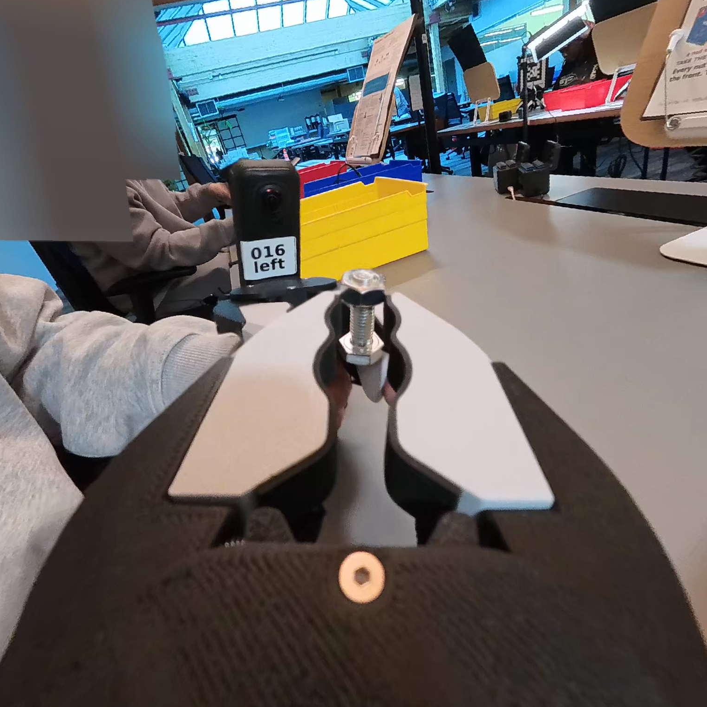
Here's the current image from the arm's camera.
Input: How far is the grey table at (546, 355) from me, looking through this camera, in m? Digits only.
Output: 0.318
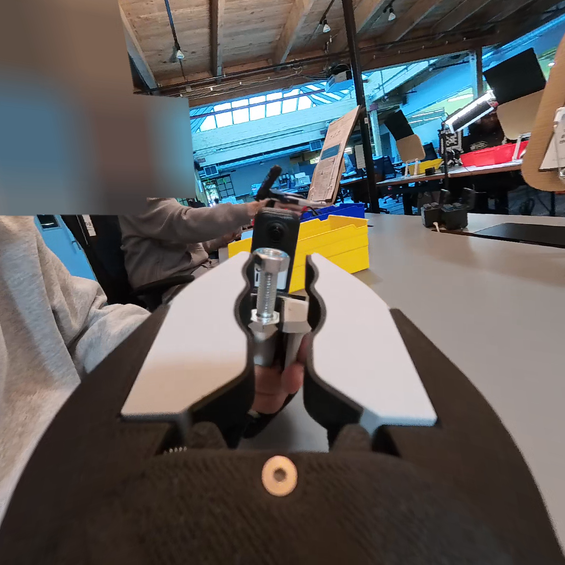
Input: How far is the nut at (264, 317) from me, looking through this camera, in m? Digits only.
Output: 0.156
